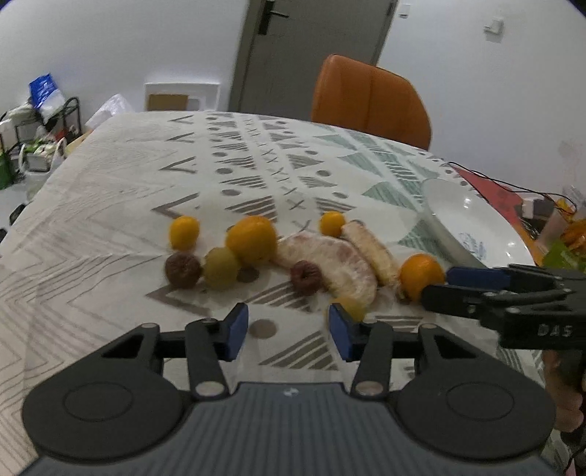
Of the orange seen at x=251, y=238 and the dark brown fruit seen at x=182, y=266, the narrower object in reality is the dark brown fruit.
toward the white plate seen at x=473, y=232, the camera-relative depth direction for the orange seen at x=251, y=238: farther
toward the green fruit seen at x=222, y=265, the camera-relative depth direction for the white plate seen at x=473, y=232: closer
Horizontal move in the image needed to bring the orange seen at x=251, y=238 to the white plate seen at x=473, y=232: right.
Which way the dark brown fruit seen at x=182, y=266 moves to reach the white plate seen at x=473, y=232, left or right in the image: right.
Horizontal move in the image needed to bring the green fruit seen at x=222, y=265 to the white plate seen at x=473, y=232: right.
Pushing the dark brown fruit seen at x=182, y=266 to the white plate seen at x=473, y=232 moves it, in depth from the camera, farther
